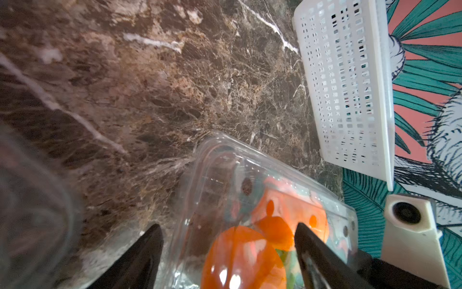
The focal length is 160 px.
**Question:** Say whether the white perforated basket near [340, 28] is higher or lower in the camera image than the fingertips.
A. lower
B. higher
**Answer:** B. higher

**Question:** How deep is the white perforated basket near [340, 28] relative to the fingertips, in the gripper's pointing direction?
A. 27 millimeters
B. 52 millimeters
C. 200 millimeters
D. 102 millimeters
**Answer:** C. 200 millimeters

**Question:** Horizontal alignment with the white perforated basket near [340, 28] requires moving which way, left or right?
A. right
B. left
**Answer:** A. right

